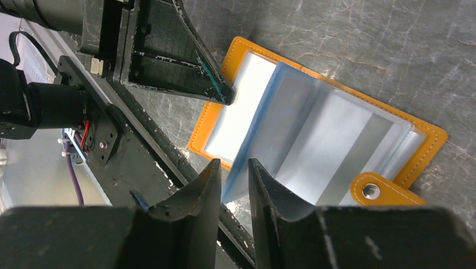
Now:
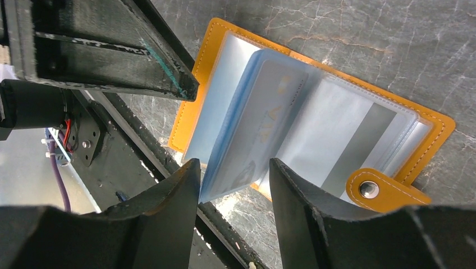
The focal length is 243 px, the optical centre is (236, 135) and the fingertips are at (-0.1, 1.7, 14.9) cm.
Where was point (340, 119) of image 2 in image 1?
[342, 127]
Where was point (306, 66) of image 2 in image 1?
[314, 80]
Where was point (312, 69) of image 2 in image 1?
[320, 82]
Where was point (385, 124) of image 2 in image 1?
[383, 132]
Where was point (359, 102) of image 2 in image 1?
[360, 113]
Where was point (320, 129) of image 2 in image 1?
[325, 136]
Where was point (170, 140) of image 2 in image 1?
[189, 142]
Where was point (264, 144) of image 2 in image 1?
[276, 149]
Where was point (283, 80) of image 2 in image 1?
[297, 93]
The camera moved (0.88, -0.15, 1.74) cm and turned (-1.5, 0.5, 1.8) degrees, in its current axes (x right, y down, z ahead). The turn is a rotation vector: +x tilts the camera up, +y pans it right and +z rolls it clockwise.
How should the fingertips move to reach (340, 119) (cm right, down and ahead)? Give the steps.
In image 1: (342, 127)
Lens distortion: small
Corrected for the turn = (342, 127) rotated by (1.5, -0.5, -1.8) degrees = (339, 117)
Parallax in y = 117 - 119 = -2 px, too small to triangulate
Depth ≈ 14.5 cm
Right of the camera = (x - centre x) × depth / focal length = (340 - 236) × 14.5 / 243 = 6.2 cm
Down from the camera = (y - centre y) × depth / focal length = (119 - 135) × 14.5 / 243 = -1.0 cm
From the fingertips = (right, down, depth) - fingertips = (6.2, -1.0, 14.5) - (-0.1, 1.7, 14.9) = (6.3, -2.7, -0.4) cm
Between the fingers? no
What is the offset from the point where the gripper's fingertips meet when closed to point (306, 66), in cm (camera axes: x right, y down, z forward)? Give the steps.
In image 1: (314, 80)
Lens distortion: small
Corrected for the turn = (314, 80) rotated by (1.5, -0.5, -1.8) degrees = (310, 71)
Parallax in y = 71 - 66 = 5 px, too small to triangulate
Depth ≈ 14.8 cm
Right of the camera = (x - centre x) × depth / focal length = (306 - 236) × 14.8 / 243 = 4.3 cm
Down from the camera = (y - centre y) × depth / focal length = (66 - 135) × 14.8 / 243 = -4.2 cm
From the fingertips = (right, down, depth) - fingertips = (4.3, -4.2, 14.8) - (-0.1, 1.7, 14.9) = (4.4, -5.9, -0.1) cm
Between the fingers? no
